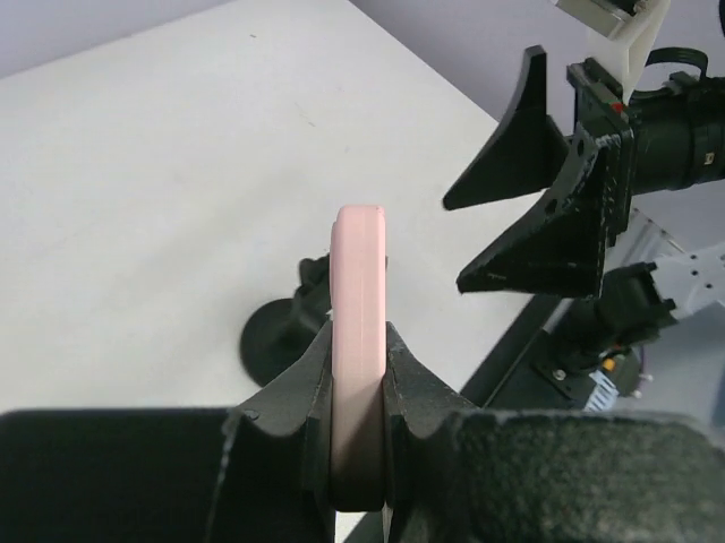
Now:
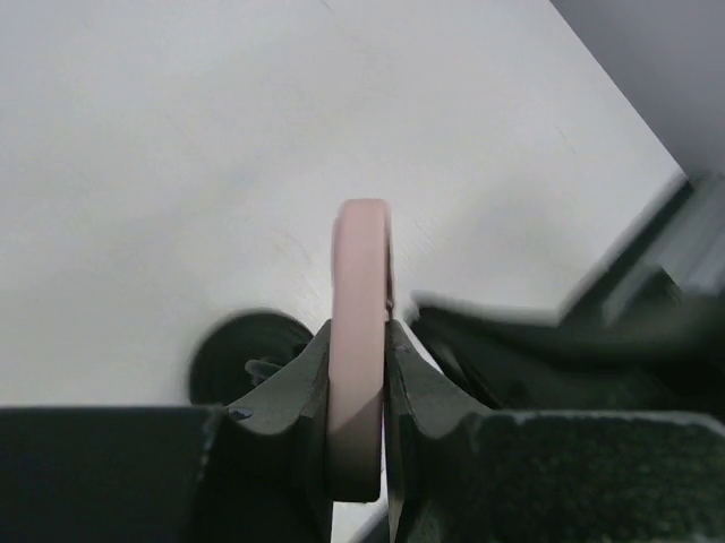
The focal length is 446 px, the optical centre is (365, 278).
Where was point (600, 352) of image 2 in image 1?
moved
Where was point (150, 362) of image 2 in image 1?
[182, 385]
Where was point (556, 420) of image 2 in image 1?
on the gripper
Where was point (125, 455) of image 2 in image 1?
on the gripper
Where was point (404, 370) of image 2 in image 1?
on the gripper
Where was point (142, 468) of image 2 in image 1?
on the gripper
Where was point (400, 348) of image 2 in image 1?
on the gripper
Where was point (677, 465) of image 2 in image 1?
on the gripper
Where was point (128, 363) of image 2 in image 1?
[166, 388]
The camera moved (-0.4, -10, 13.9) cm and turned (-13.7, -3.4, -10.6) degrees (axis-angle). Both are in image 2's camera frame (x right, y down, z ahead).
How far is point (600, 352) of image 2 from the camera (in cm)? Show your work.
Same point in image 1: it moved, so can't triangulate
Estimated depth: about 14.6 cm
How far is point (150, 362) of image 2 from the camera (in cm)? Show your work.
Same point in image 1: (182, 385)
Lens distortion: small
With the camera's turn undone = (182, 385) rotated by (13.7, 3.4, 10.6) degrees = (209, 244)
Parallax in y = 244 - 362 = -118 px
Pixels from centre = 244 - 278 = -34 px
Depth = (focal length * move down - pixels from centre * move ahead) / parallax = (446 * (-10) - (-34) * 13.9) / (-118) = (-4460 - (-472.6)) / (-118) = -3987.4 / (-118) = 33.8 cm
